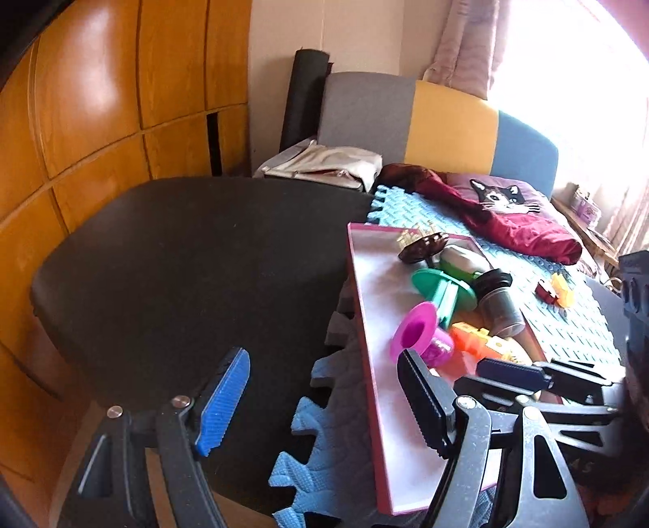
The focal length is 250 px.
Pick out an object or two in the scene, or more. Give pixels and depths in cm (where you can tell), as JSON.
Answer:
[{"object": "magenta cup", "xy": [422, 337], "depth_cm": 17.2}, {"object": "maroon cloth", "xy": [507, 219]}, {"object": "green spool", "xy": [444, 291], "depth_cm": 21.8}, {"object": "pink-rimmed white tray", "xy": [365, 293]}, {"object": "orange block toy", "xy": [477, 339], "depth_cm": 18.2}, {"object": "round black table", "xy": [183, 264], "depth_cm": 30.6}]

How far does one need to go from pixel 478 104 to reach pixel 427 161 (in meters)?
0.374

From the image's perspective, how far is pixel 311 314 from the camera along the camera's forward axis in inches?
9.90

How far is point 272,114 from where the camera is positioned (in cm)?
114.5

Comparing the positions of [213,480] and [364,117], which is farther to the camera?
[364,117]

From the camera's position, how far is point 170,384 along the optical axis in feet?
0.603

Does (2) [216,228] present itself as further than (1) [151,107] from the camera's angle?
No

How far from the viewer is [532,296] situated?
0.920ft

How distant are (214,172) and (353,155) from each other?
739 millimetres

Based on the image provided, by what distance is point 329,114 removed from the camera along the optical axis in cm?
88.1

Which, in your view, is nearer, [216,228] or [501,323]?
[501,323]

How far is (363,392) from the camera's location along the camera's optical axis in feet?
0.591

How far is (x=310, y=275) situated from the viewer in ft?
0.966

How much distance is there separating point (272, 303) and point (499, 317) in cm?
23.6

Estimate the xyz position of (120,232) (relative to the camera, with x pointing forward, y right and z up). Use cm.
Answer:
(37.5, -40.9, 10.3)

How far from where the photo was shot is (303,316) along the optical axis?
0.249 meters

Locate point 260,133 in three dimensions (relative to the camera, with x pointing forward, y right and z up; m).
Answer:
(1.229, -0.359, 0.876)

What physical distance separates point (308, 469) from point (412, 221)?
0.381m
